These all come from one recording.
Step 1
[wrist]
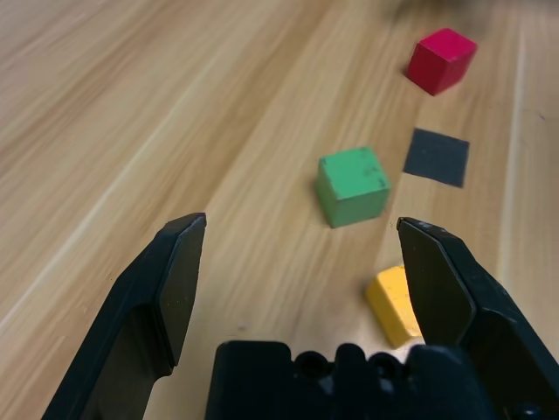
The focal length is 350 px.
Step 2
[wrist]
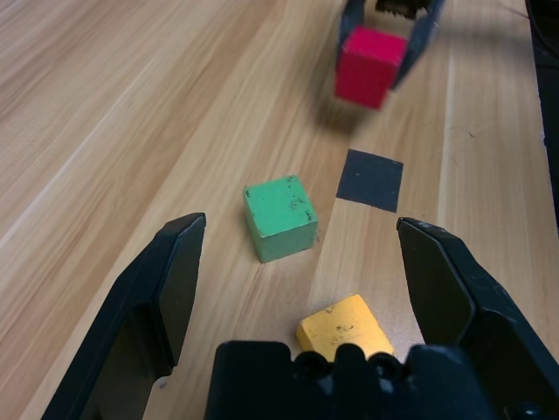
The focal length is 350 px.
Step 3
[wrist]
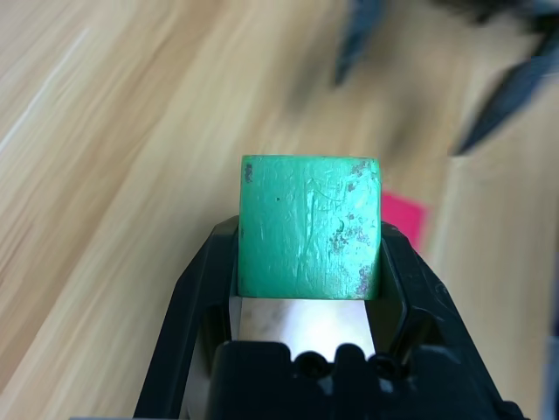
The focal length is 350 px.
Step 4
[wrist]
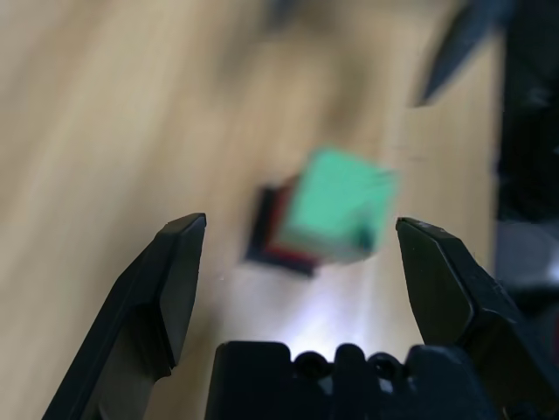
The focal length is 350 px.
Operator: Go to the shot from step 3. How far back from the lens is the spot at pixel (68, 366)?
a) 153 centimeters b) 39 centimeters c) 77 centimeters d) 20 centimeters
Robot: d
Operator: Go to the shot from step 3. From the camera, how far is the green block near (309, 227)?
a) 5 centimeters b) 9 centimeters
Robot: b
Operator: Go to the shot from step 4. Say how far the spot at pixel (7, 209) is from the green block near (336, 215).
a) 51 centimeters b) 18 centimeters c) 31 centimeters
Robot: b
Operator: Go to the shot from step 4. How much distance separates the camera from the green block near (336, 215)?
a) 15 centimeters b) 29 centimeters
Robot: a
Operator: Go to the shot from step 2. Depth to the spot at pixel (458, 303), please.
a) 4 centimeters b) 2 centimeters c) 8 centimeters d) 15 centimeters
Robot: c
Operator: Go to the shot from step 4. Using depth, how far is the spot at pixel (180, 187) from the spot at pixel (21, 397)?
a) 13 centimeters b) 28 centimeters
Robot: a
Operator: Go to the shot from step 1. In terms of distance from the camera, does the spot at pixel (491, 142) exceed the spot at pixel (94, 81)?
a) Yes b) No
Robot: b
